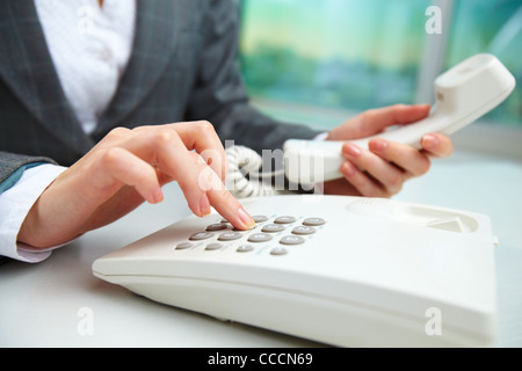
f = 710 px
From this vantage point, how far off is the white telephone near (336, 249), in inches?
About 14.8 inches

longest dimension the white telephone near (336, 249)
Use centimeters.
About 21.0 centimeters

